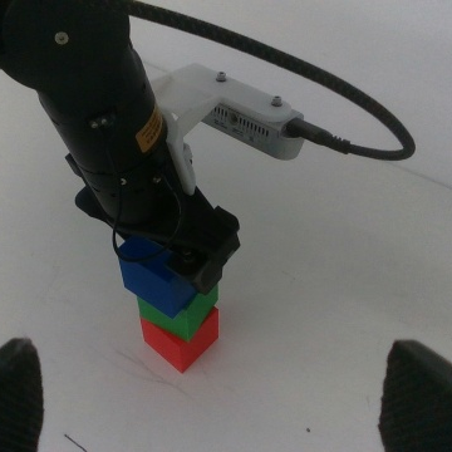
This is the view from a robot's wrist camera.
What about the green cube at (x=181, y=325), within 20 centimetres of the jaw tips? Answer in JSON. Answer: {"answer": false}
